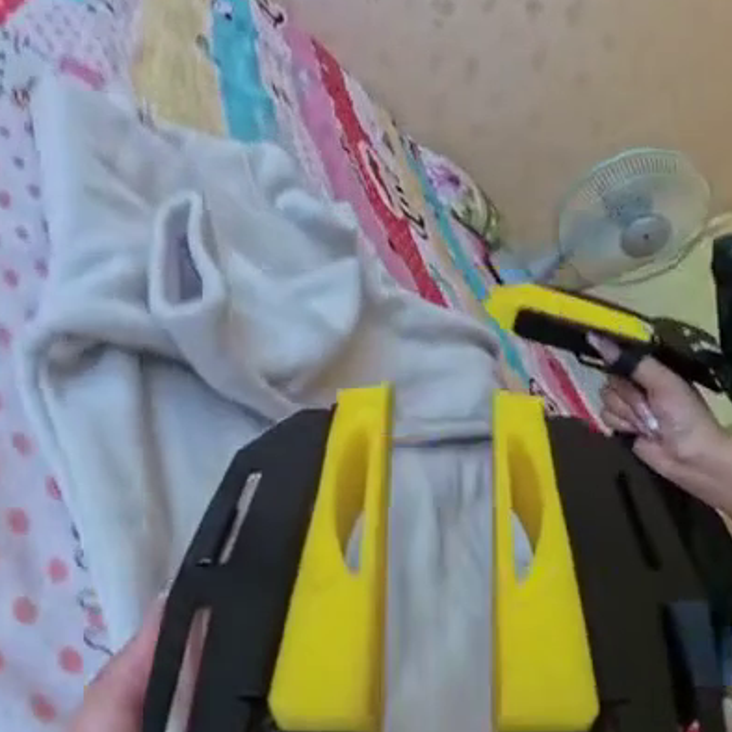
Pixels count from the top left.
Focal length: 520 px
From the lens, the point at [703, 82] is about 158 cm away.
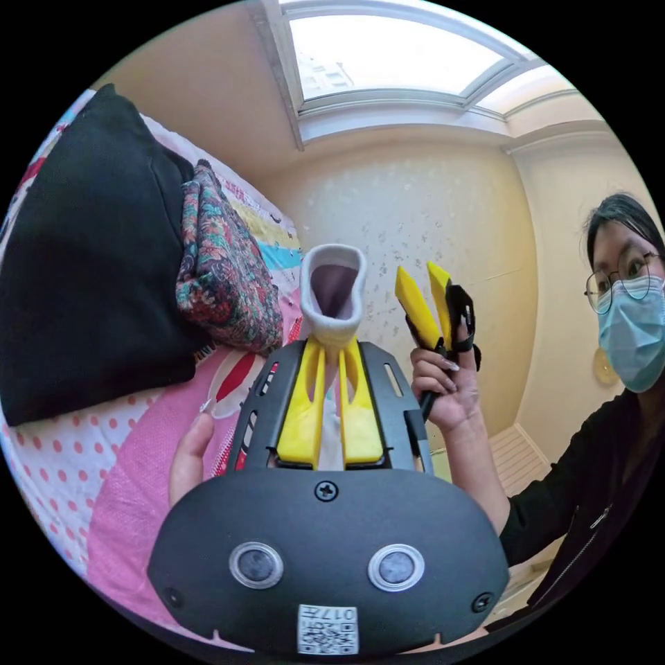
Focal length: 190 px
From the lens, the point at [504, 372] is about 207 cm away.
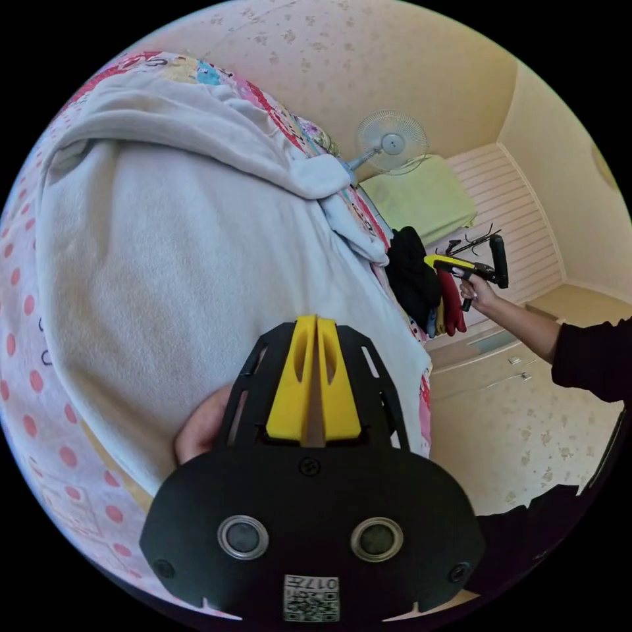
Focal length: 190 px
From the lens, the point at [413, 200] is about 175 cm away.
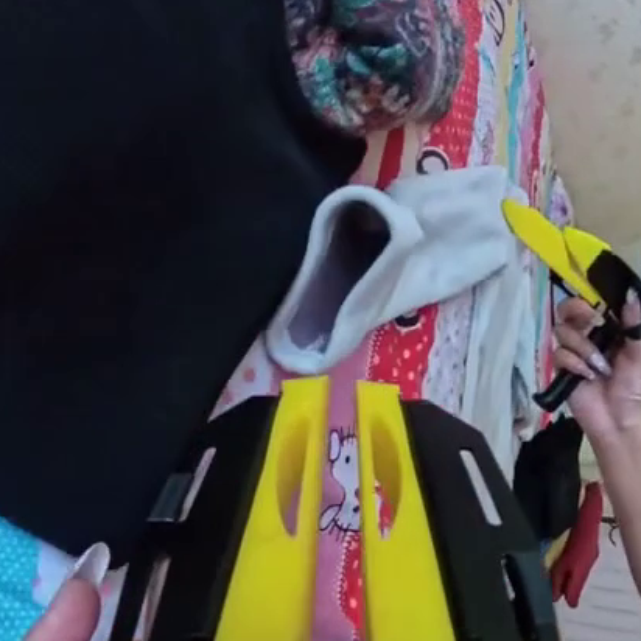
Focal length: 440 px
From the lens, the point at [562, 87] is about 142 cm away.
